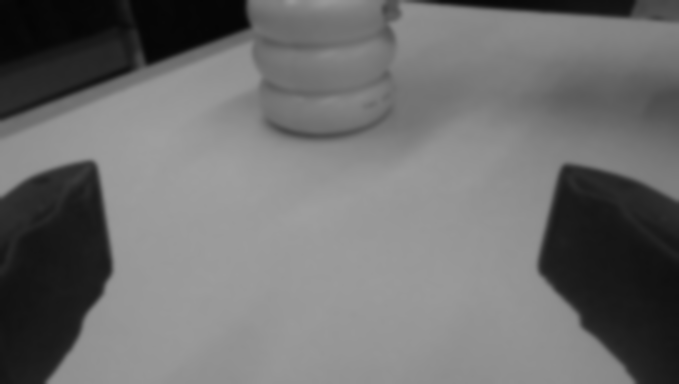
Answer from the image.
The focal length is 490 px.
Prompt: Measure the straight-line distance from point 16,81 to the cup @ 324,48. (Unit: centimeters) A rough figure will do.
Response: About 171 cm

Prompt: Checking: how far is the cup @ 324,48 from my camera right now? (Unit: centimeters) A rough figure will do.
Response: About 32 cm

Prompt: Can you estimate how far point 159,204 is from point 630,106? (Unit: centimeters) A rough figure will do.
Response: About 35 cm

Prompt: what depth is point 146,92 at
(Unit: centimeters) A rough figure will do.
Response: About 46 cm

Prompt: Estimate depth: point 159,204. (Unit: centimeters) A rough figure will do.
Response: About 29 cm

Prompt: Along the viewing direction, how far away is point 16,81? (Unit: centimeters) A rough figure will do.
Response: About 159 cm

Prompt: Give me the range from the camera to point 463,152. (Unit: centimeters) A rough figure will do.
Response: About 33 cm

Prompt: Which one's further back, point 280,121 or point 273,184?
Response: Point 280,121

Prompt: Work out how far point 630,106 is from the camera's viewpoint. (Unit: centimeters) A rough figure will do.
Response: About 39 cm

